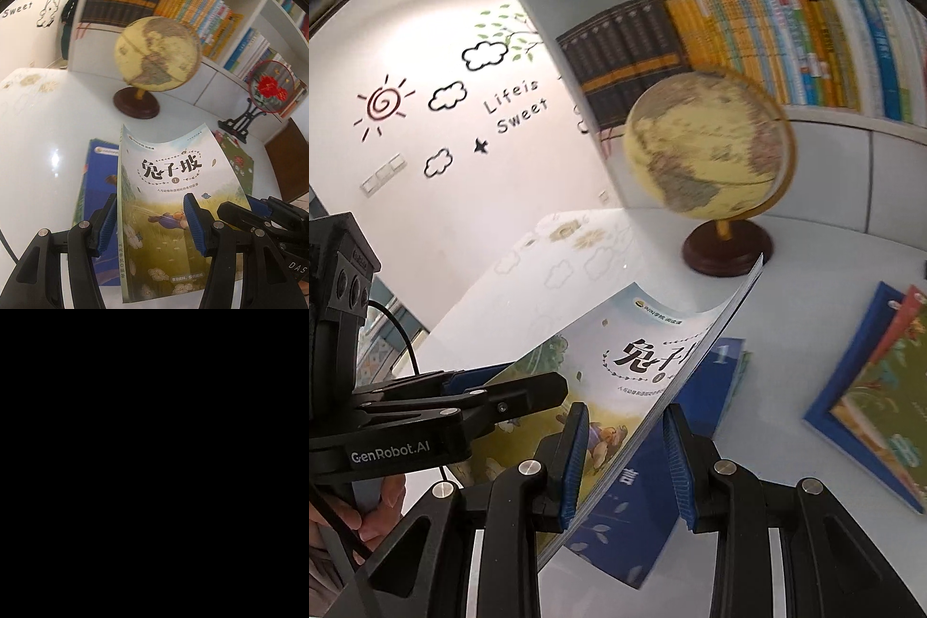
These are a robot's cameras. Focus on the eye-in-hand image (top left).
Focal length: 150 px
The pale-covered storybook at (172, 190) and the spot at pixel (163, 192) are 11 mm apart.
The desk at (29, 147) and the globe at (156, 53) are 293 mm apart.
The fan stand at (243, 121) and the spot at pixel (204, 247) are 541 mm apart.
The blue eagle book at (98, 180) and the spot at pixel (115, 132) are 145 mm apart.
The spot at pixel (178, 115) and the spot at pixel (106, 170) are 310 mm apart.
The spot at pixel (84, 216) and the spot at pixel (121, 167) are 86 mm apart.
